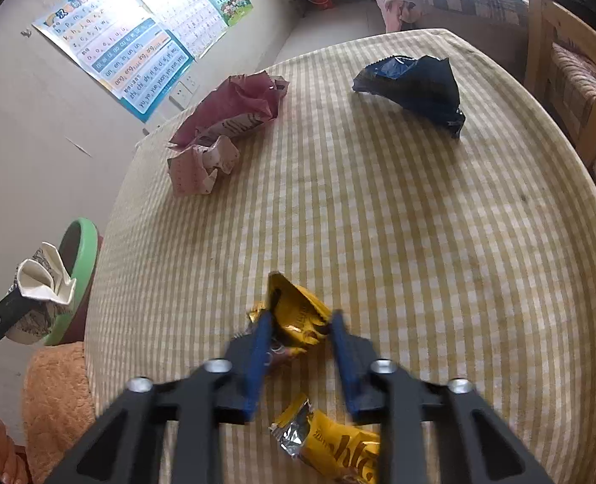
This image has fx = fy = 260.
Input: From the camera's point of view, is point (224, 145) or point (317, 195) farther away?
[A] point (317, 195)
[B] point (224, 145)
Output: B
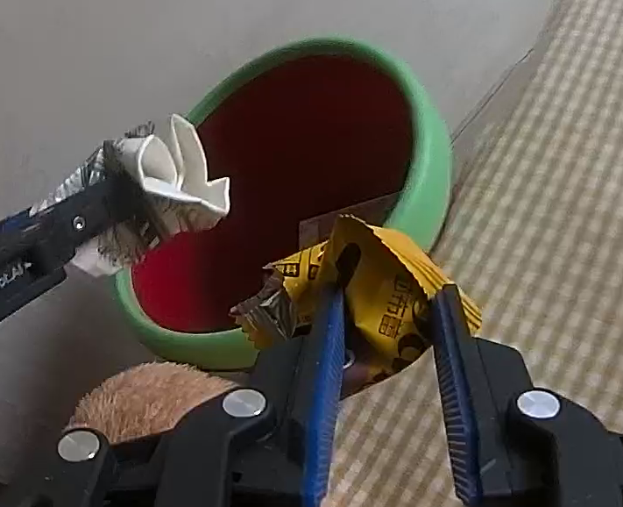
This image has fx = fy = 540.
Input: From the camera's point of view, is point (222, 310) or point (248, 446) farther away?
[A] point (248, 446)
[B] point (222, 310)
Output: B
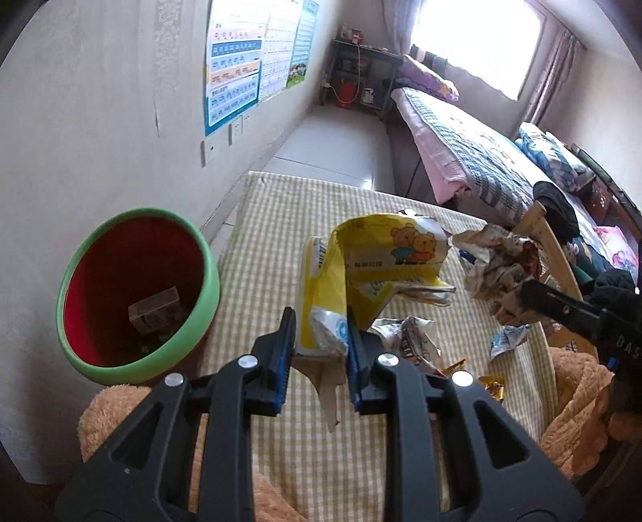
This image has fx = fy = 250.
Input: From the camera's point of view, is point (361, 219) or point (274, 251) farther away?
[A] point (274, 251)
[B] point (361, 219)
Output: A
